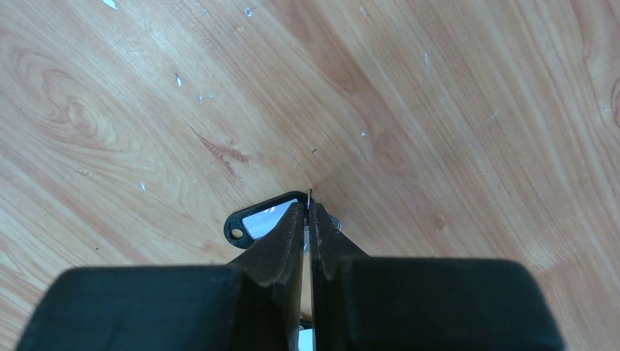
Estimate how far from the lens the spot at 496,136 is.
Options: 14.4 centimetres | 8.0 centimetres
14.4 centimetres
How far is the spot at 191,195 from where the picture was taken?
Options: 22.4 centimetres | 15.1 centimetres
15.1 centimetres
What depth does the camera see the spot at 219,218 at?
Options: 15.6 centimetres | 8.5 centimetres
15.6 centimetres
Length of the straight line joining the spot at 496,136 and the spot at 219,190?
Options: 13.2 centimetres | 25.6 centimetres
13.2 centimetres
